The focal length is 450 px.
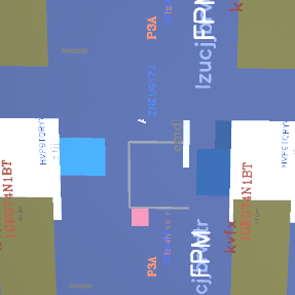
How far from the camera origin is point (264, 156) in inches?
5.10

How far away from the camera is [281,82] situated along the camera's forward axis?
0.413 feet

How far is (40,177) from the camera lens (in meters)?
0.137

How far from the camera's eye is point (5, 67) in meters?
0.132

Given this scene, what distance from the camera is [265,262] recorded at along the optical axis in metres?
0.135

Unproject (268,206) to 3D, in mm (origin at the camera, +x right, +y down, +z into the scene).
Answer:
(36, 17, 132)

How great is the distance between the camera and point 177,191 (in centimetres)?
13.4

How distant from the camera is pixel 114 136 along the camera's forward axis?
5.22 inches

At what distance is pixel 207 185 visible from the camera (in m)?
0.133

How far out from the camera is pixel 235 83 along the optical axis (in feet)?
0.417

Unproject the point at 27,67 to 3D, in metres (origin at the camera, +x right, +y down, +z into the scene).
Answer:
(-0.034, -0.023, 0.132)
